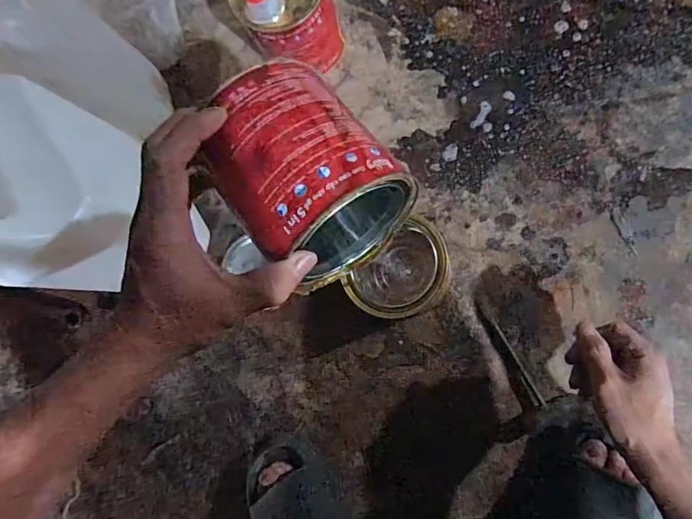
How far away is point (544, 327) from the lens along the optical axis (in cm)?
52.2

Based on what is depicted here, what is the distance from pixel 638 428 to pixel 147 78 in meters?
0.67

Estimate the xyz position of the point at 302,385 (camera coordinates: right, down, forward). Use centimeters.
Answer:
(-5.1, 16.2, 58.6)

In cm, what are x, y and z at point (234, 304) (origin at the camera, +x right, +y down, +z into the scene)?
(-6.4, 2.6, 27.3)

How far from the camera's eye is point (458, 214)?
56.1cm

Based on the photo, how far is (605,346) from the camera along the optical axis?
1.282 ft

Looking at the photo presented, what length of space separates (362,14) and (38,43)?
374 mm

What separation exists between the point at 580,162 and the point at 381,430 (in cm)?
42.2

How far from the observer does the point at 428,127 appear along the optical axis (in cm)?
58.2

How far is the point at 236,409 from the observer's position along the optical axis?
0.60 m

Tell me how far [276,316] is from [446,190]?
0.906 ft

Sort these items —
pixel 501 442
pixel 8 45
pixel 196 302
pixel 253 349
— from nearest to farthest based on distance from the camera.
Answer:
pixel 196 302 → pixel 8 45 → pixel 501 442 → pixel 253 349

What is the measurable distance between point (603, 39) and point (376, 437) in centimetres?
58.8

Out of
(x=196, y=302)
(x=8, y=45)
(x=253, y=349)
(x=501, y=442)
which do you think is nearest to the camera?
(x=196, y=302)

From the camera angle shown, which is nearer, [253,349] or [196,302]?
[196,302]

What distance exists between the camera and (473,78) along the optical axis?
1.875 ft

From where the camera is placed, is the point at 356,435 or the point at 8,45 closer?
the point at 8,45

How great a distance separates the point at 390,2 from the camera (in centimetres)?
60.8

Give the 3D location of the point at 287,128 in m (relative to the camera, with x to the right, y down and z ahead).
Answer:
(-0.033, -0.079, 0.274)

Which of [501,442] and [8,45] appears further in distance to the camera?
[501,442]

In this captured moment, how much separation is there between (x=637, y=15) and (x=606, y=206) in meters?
0.26

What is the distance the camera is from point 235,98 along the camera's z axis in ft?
0.94

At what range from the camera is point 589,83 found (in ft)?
1.76
